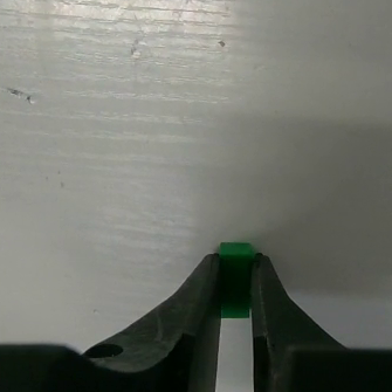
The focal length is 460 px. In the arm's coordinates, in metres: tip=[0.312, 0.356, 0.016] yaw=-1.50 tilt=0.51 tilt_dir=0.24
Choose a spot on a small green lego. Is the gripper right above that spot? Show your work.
Small green lego: at (235, 278)
Spot straight below the gripper: (236, 267)
Gap right in the image: about 0.001 m
Gap up in the image: about 0.000 m
Image right, in the arm's axes = (cos(yaw), sin(yaw)) = (cos(-1.50), sin(-1.50)) = (0.071, -0.997)
Image up, in the arm's axes = (-sin(yaw), cos(yaw)) = (0.997, 0.071)
Move = gap right * image right + gap up * image up = 0.001 * (0.071, -0.997) + 0.000 * (0.997, 0.071) = (0.000, -0.001) m
Goal = tip + move = (0.312, 0.356) + (0.000, -0.001) = (0.312, 0.355) m
Distance to move = sqrt(0.000^2 + (-0.001)^2) = 0.001 m
Lined up (within 0.02 m)? 0.001 < 0.02, so yes
